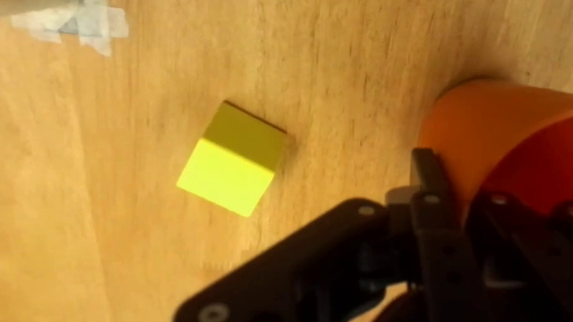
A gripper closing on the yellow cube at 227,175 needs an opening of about 0.03 m.
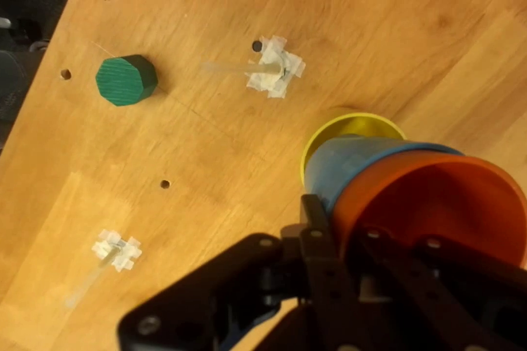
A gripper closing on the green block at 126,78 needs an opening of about 0.05 m.
